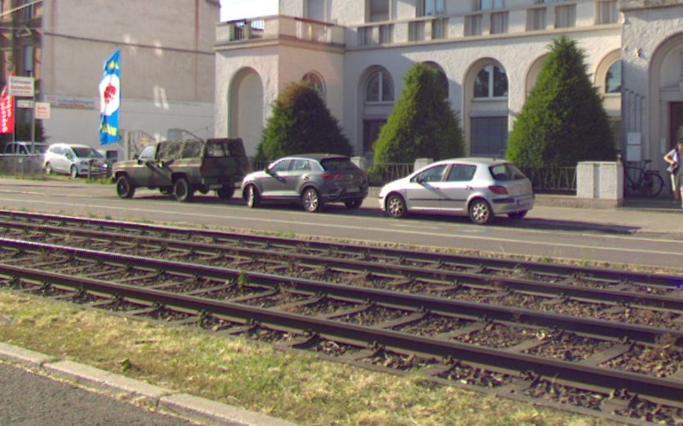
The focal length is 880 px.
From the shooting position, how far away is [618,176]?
2356cm

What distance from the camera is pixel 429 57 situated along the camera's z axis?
34.7m

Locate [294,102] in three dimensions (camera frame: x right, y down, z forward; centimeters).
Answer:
(-172, -404, 3311)

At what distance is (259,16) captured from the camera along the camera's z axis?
3547cm

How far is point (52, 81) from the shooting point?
5514 cm

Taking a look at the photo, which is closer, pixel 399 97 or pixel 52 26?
pixel 399 97

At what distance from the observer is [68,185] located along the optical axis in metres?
39.6

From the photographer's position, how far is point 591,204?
24.0m

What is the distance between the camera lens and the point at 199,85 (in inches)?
2497

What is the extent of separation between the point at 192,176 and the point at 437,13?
46.7 feet

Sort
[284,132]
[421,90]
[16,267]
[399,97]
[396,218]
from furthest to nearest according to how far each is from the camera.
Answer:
[399,97] > [284,132] > [421,90] > [396,218] > [16,267]

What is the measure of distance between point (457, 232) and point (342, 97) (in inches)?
793

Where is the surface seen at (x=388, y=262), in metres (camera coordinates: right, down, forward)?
(0.65, 0.64, 12.15)

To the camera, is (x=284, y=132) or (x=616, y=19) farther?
(x=284, y=132)

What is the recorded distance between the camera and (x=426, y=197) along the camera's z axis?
71.9 ft

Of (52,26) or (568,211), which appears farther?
(52,26)

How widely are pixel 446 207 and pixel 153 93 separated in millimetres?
42744

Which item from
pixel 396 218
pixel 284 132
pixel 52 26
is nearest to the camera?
pixel 396 218

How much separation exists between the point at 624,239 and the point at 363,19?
21.9 meters

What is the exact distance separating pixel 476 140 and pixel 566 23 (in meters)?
5.58

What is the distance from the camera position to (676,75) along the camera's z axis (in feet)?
81.3

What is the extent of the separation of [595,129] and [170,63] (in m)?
41.9

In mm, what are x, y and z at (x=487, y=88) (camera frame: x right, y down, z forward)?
(5621, -4631, 33336)
